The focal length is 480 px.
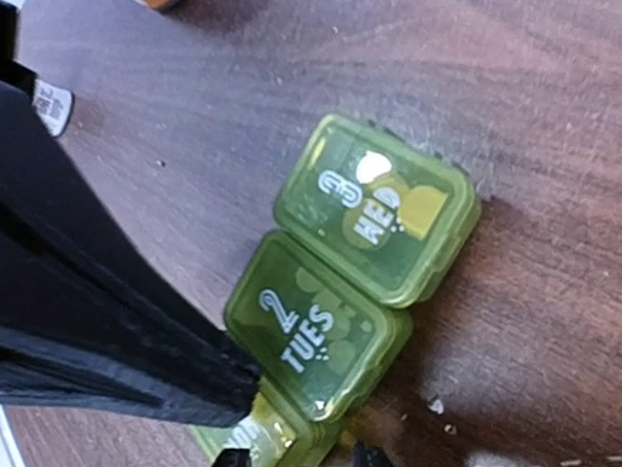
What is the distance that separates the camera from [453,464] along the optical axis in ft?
0.319

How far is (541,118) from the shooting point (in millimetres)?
100

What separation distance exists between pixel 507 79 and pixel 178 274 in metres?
0.125

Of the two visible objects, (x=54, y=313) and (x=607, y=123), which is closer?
(x=54, y=313)

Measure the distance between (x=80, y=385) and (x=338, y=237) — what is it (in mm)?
64

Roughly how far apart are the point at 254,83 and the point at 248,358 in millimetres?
104

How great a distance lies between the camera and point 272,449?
0.097 metres

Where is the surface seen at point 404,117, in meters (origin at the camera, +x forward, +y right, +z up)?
(0.123, 0.025, 0.030)

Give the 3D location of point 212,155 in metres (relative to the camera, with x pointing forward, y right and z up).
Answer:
(0.169, -0.035, 0.028)

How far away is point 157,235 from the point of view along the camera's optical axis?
0.593 feet

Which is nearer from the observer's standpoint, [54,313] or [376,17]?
[54,313]

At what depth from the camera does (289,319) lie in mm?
105

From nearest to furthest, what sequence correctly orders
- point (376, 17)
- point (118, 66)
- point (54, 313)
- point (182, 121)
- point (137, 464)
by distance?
point (54, 313) → point (376, 17) → point (137, 464) → point (182, 121) → point (118, 66)

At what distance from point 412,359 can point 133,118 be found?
6.75 inches

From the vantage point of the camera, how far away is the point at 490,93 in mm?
109

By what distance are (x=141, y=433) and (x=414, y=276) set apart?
13.1 cm

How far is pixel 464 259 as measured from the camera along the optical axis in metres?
0.106

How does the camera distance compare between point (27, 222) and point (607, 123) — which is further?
point (607, 123)

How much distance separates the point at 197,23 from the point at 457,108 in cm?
13.5

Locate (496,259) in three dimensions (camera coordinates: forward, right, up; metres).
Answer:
(0.102, 0.041, -0.006)

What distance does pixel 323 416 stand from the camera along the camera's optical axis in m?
0.095

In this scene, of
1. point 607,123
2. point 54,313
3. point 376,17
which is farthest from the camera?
point 376,17

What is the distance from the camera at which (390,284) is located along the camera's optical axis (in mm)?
93
